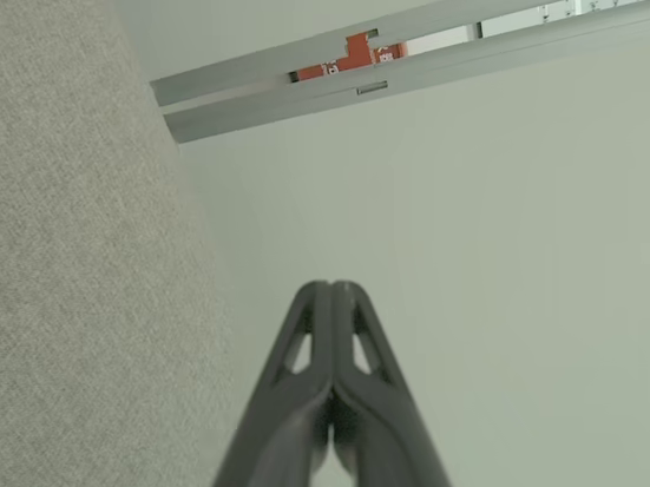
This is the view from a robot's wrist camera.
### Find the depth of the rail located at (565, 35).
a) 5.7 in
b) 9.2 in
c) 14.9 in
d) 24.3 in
d

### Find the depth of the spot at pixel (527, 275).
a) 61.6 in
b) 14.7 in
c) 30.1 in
c

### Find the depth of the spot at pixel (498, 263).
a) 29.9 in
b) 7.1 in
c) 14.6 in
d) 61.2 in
a

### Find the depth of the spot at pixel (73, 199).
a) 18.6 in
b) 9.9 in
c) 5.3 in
b

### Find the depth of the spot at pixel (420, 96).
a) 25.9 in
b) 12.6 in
a

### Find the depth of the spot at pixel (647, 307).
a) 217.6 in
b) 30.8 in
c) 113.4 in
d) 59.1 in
b

